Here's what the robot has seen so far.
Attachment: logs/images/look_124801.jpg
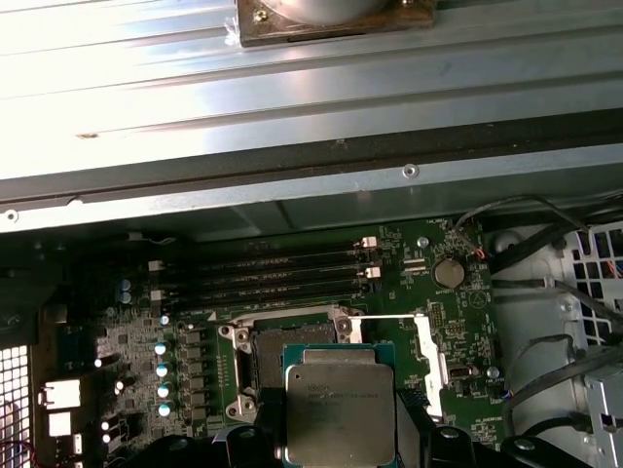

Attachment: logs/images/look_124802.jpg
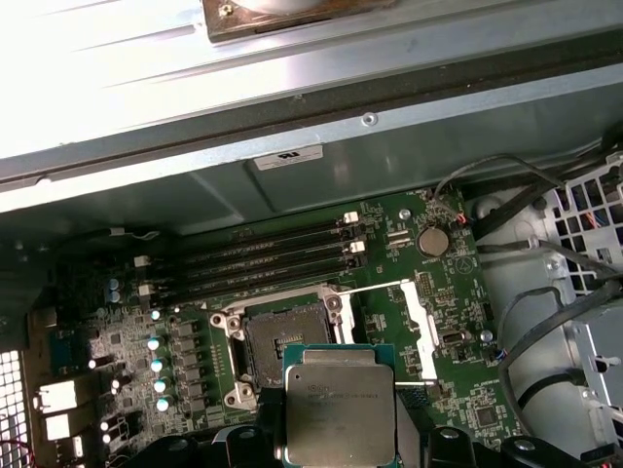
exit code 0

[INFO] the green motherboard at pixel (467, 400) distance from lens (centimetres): 25.9
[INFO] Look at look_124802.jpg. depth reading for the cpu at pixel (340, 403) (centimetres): 14.5
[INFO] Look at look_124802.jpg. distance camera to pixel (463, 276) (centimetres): 27.0
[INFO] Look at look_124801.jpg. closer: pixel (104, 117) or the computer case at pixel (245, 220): computer case at pixel (245, 220)
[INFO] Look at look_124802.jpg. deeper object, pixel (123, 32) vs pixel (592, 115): pixel (123, 32)
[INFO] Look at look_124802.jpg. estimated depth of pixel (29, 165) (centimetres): 13.3
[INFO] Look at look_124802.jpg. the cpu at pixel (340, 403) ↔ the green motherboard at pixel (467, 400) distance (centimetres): 15.6
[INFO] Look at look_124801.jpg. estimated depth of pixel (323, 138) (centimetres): 30.4
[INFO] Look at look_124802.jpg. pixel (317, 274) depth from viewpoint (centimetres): 27.2
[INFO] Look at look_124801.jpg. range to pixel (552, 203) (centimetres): 26.2
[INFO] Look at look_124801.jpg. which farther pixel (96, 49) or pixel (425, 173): pixel (96, 49)
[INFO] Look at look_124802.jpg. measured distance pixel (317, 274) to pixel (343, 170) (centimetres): 9.3
